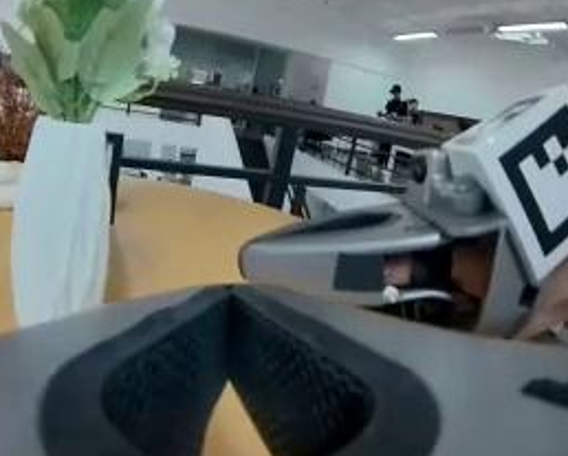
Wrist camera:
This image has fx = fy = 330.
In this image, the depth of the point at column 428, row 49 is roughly 594.6 centimetres.
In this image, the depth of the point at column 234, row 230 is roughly 59.1 centimetres.
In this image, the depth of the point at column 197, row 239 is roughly 52.0 centimetres.
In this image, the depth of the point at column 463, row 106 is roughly 584.5 centimetres.
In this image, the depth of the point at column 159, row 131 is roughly 593.0 centimetres.
